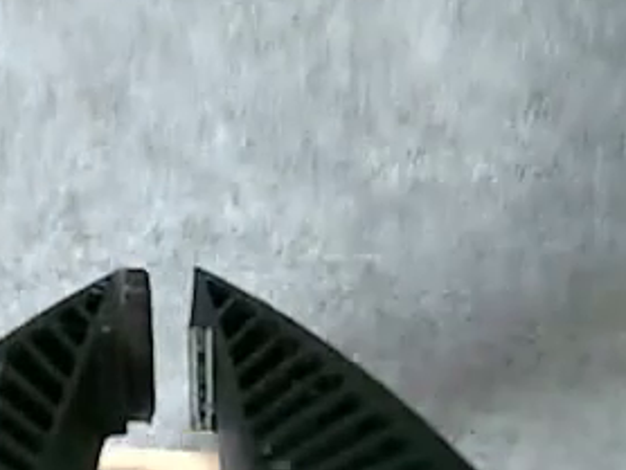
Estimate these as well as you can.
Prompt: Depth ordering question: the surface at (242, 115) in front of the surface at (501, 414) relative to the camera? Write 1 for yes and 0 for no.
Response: 1

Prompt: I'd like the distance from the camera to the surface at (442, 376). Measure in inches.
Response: around 10.4 inches

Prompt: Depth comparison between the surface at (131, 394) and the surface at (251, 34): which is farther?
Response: the surface at (251, 34)

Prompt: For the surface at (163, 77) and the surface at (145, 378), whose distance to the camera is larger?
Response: the surface at (163, 77)

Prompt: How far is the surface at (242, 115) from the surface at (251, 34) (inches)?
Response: around 0.7 inches

